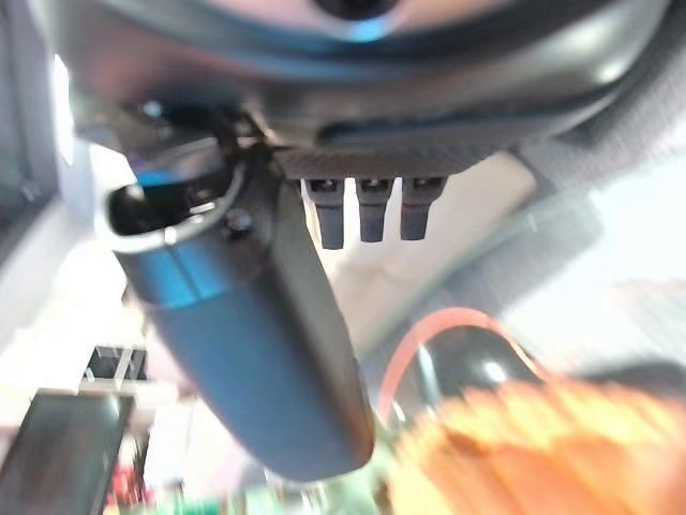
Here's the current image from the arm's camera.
1. I want to know how far the surface at [354, 20] is from the camera.
3.9 cm
2. Which is at less depth: the surface at [502, 326] or the surface at [412, 160]?
the surface at [412, 160]
3. What's the depth of the surface at [363, 405] in this frame?
9.3 cm
4. Can you tell me which is farther away, the surface at [352, 424] or the surface at [507, 424]?
the surface at [507, 424]
5. Quick one: depth of the surface at [642, 311]?
15.4 cm
